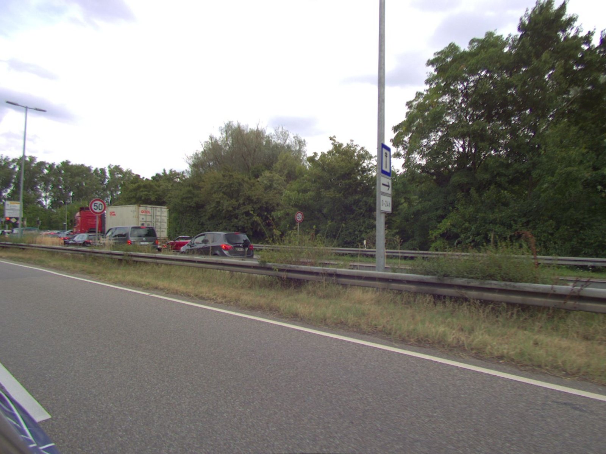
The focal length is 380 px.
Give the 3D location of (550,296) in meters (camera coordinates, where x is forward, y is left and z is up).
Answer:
(4.96, -3.31, -0.90)

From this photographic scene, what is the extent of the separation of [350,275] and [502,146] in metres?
19.7

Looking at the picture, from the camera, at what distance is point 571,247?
21344 millimetres

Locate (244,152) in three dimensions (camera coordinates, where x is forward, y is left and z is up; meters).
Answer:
(53.83, 8.32, 10.33)

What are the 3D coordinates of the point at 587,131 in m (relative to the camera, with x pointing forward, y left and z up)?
(20.37, -15.72, 5.15)

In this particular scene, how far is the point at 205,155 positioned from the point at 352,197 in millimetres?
36557

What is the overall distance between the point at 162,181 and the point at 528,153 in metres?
59.5

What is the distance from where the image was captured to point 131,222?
29.4 meters

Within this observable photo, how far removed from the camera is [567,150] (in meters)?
19.0

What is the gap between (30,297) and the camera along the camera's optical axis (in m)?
8.97

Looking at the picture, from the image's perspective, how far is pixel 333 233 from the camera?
1174 inches

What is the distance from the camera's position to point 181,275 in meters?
11.3

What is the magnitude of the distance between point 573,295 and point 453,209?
21.3 m

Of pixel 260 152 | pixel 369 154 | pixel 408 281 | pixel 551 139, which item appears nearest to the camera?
pixel 408 281

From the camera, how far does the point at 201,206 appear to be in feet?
143

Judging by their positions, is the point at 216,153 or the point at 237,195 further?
the point at 216,153

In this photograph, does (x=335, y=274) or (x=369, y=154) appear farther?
(x=369, y=154)

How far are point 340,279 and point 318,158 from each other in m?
27.2

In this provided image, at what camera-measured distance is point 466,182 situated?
22989 mm

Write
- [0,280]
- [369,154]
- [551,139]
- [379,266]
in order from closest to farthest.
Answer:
1. [379,266]
2. [0,280]
3. [551,139]
4. [369,154]

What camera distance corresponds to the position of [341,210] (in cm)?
2873

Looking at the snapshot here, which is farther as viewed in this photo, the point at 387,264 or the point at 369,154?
the point at 369,154

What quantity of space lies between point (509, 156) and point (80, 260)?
24.6 m
